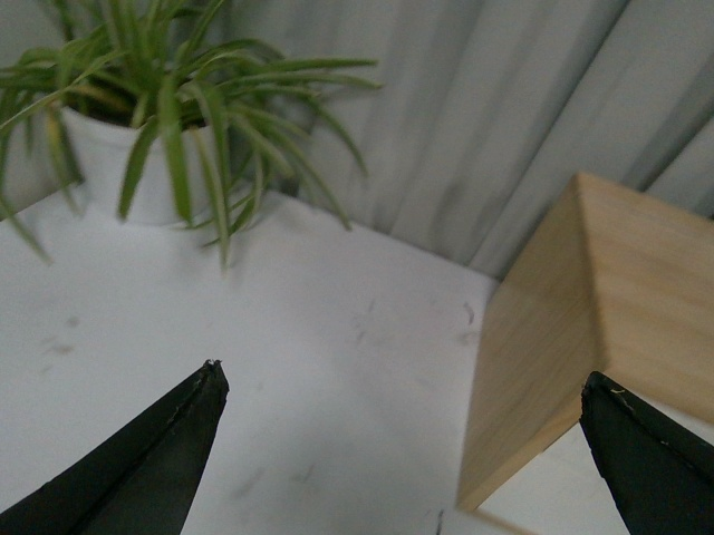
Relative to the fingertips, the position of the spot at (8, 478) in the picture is lower.
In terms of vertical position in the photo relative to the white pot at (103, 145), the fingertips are further down.
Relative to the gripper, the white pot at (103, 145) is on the left.
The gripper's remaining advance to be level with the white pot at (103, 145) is 36.2 centimetres.
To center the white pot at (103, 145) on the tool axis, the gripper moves 25.8 centimetres to the left and 3.8 centimetres down.
